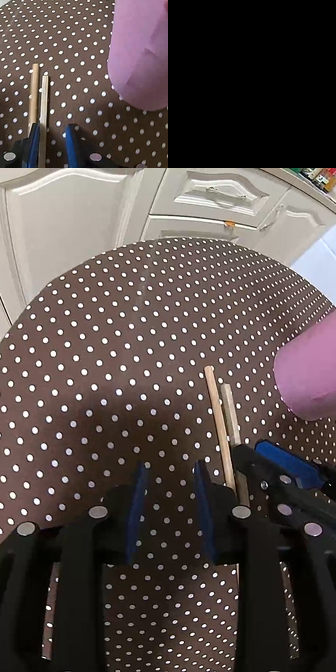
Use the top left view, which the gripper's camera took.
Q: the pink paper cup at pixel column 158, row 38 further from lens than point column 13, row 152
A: Nope.
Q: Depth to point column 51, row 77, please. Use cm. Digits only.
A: 14.1
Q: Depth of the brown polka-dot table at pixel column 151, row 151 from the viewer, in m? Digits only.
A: 0.112
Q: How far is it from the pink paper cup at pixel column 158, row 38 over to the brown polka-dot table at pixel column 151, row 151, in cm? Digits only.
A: 9.9
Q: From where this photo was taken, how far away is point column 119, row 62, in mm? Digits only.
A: 100
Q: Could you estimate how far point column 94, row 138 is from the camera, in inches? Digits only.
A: 4.7
